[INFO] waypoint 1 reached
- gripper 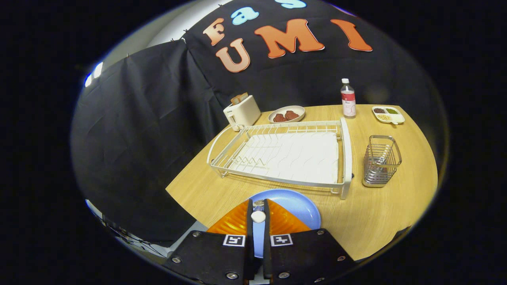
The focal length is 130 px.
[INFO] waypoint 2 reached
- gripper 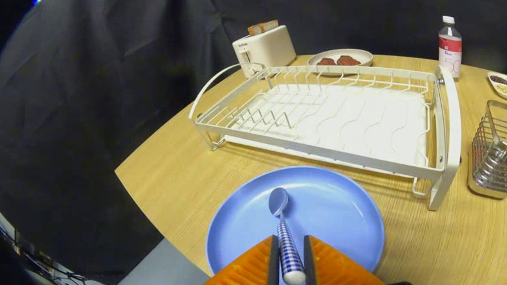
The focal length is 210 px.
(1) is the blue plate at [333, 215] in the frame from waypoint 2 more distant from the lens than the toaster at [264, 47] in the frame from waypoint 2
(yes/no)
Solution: No.
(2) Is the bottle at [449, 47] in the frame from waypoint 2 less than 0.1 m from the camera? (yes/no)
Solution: No.
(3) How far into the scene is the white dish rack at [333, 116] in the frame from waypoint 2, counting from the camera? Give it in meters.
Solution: 0.347 m.
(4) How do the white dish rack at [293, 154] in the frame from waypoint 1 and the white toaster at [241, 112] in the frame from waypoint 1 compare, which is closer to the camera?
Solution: The white dish rack.
